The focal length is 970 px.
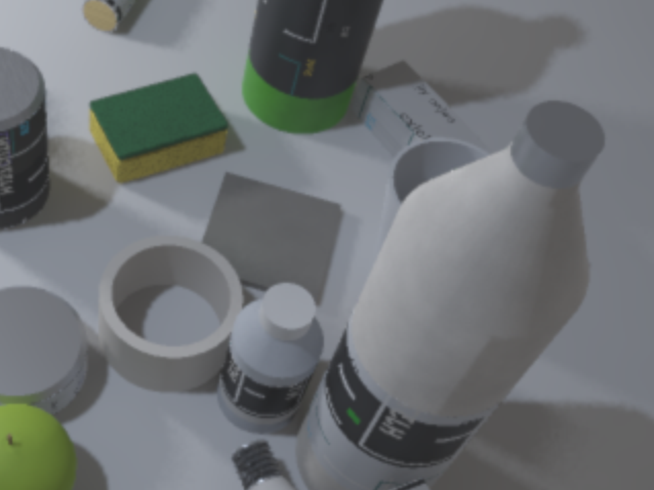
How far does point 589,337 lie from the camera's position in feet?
2.359

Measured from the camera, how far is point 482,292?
16.05 inches

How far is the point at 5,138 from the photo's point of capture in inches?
23.26

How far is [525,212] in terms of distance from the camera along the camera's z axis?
392 millimetres

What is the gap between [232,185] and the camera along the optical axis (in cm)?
72.3

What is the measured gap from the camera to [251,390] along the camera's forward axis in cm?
57.5

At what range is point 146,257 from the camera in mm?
634

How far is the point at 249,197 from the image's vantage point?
0.719 meters
